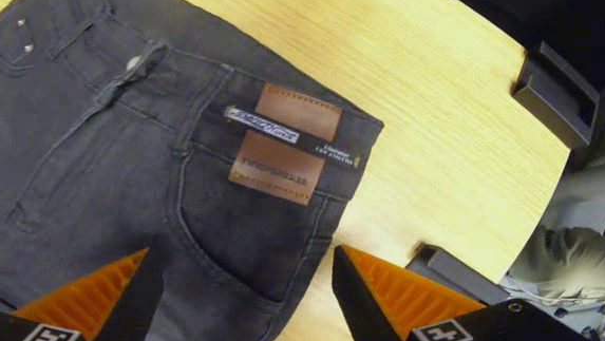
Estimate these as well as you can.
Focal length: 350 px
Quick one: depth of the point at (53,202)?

Roughly 16.3 cm

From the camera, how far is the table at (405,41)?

Roughly 21.3 cm

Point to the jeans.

(89,169)

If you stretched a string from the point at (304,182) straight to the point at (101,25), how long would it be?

Roughly 18.5 cm

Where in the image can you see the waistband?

(237,84)

